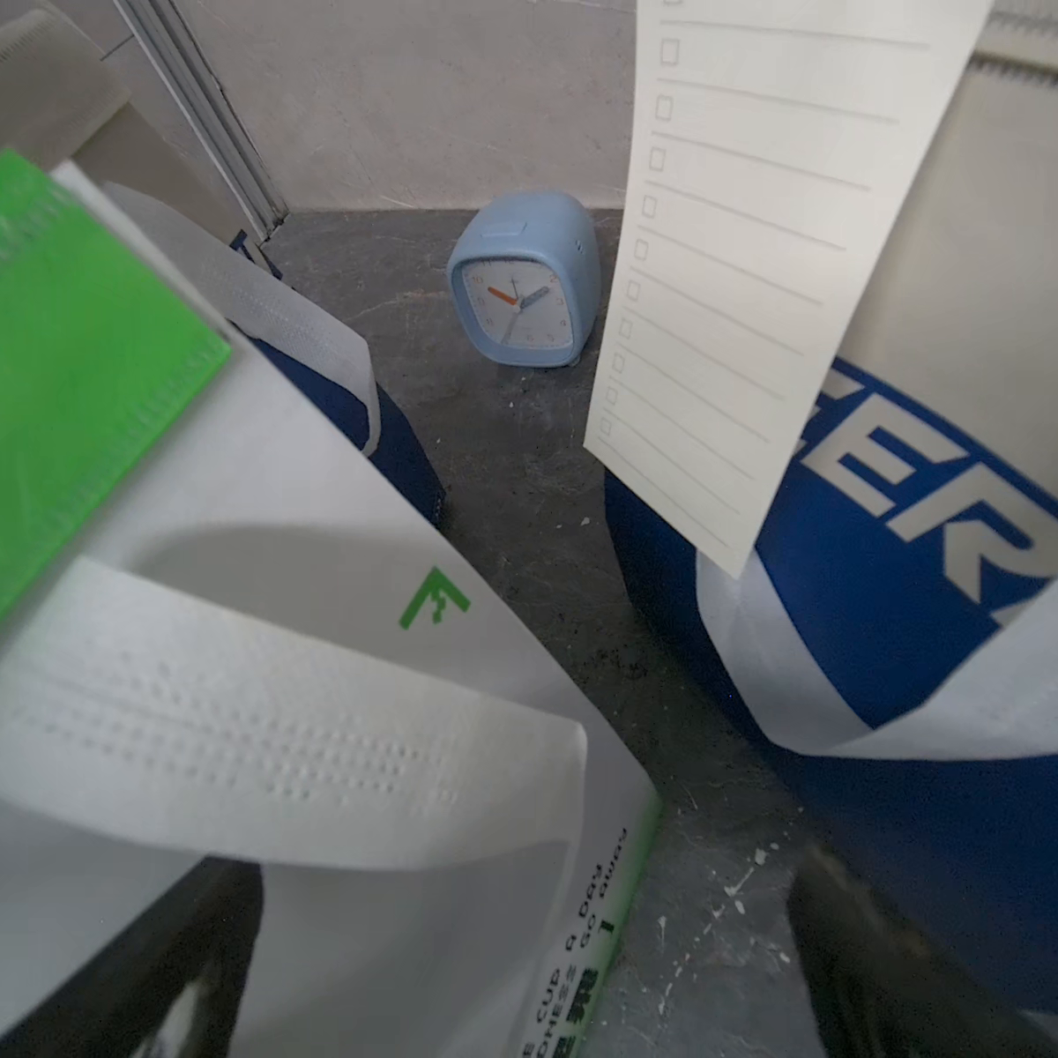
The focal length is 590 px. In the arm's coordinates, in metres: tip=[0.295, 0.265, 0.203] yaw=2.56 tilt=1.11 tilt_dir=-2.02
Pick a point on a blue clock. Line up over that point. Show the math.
Blue clock: at (523, 286)
Where the gripper would land: (651, 943)
Gap right in the picture ~ -0.038 m
Gap up in the picture ~ 0.325 m
Picture right, in the arm's axes = (cos(yaw), sin(yaw)) = (cos(2.56), sin(2.56)) = (-0.836, 0.549)
Picture up, in the arm's axes = (-sin(yaw), cos(yaw)) = (-0.549, -0.836)
Move = gap right * picture right + gap up * picture up = -0.038 * (-0.836, 0.549) + 0.325 * (-0.549, -0.836) = (-0.147, -0.293) m
Goal = tip + move = (0.295, 0.265) + (-0.147, -0.293) = (0.148, -0.028) m
Length of the move = sqrt((-0.147)**2 + (-0.293)**2) = 0.328 m
Lined up before the move (within 0.02 m)? 0.328 >= 0.02, so no
